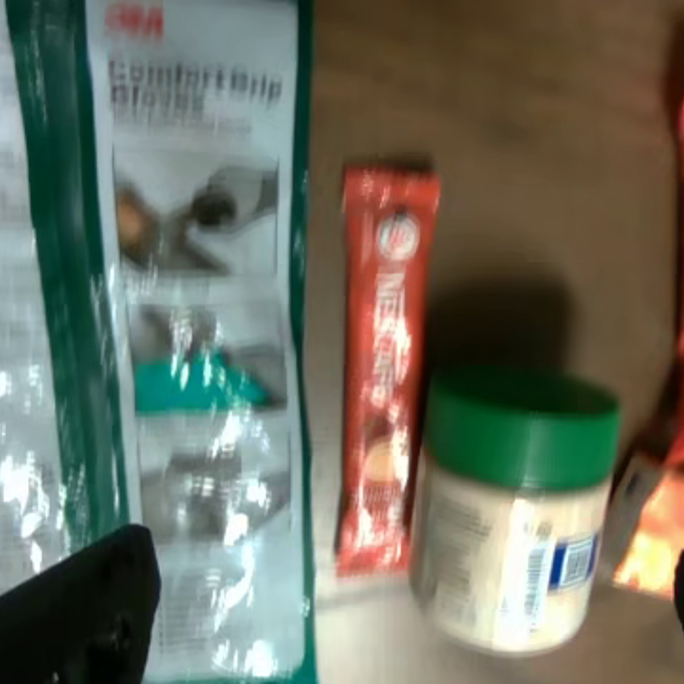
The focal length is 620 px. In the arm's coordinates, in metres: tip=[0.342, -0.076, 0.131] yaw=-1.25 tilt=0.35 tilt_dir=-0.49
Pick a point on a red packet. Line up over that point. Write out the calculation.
Red packet: pixel (390, 200)
Spot straight below the gripper: (313, 354)
Offset right in the image ≈ 0.027 m
Offset up in the image ≈ 0.055 m
Image right, in the arm's axes = (cos(yaw), sin(yaw)) = (cos(-1.25), sin(-1.25)) = (0.315, -0.949)
Image up, in the arm's axes = (-sin(yaw), cos(yaw)) = (0.949, 0.315)
Move = offset right × image right + offset up × image up = 0.027 × (0.315, -0.949) + 0.055 × (0.949, 0.315) = (0.061, -0.008) m
Goal = tip + move = (0.342, -0.076) + (0.061, -0.008) = (0.403, -0.084) m
Length of the move = √(0.061² + (-0.008)²) = 0.062 m
Lined up before the move (within 0.02 m)? 0.062 ≥ 0.02, so no
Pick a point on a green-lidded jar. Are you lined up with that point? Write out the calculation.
Green-lidded jar: pixel (519, 424)
Spot straight below the gripper: (313, 354)
Offset right in the image ≈ 0.055 m
Offset up in the image ≈ -0.010 m
Image right, in the arm's axes = (cos(yaw), sin(yaw)) = (cos(-1.25), sin(-1.25)) = (0.315, -0.949)
Image up, in the arm's axes = (-sin(yaw), cos(yaw)) = (0.949, 0.315)
Move = offset right × image right + offset up × image up = 0.055 × (0.315, -0.949) + (-0.010) × (0.949, 0.315) = (0.008, -0.055) m
Goal = tip + move = (0.342, -0.076) + (0.008, -0.055) = (0.350, -0.131) m
Length of the move = √(0.008² + (-0.055)²) = 0.056 m
Lined up (within 0.02 m)? 0.056 ≥ 0.02, so no
